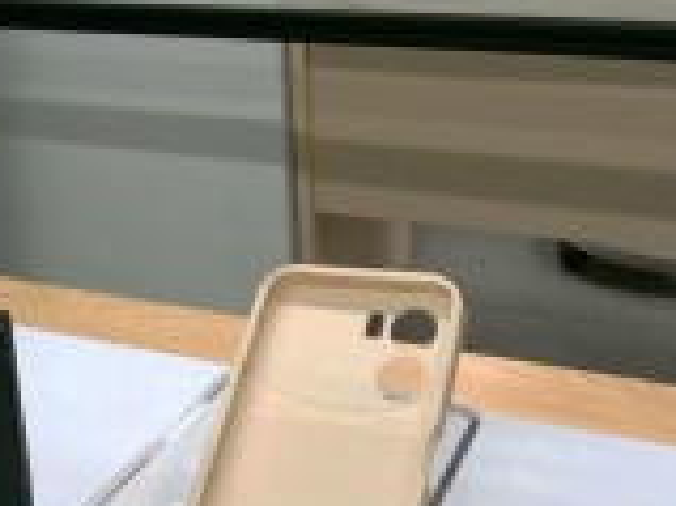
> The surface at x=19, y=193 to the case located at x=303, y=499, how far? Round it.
I'd say 1.7 m.
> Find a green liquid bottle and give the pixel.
I don't see the green liquid bottle anywhere in the frame.
